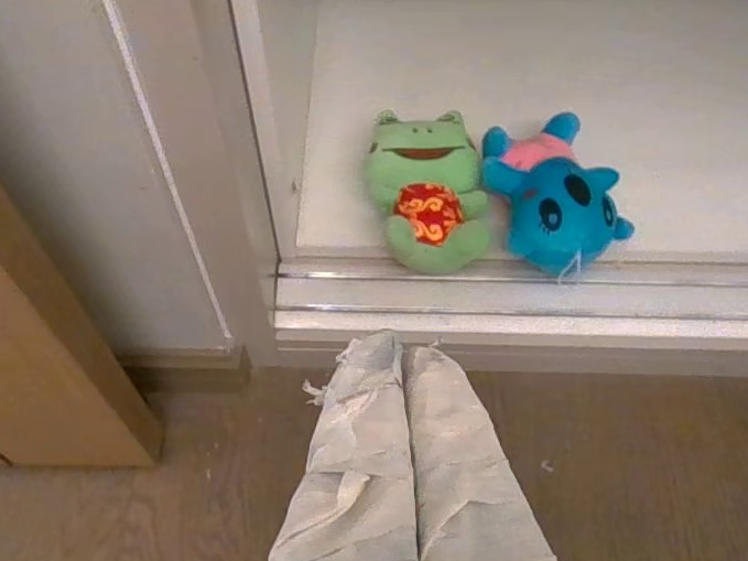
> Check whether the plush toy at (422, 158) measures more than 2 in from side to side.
yes
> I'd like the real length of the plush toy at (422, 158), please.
It's about 6.3 in long.
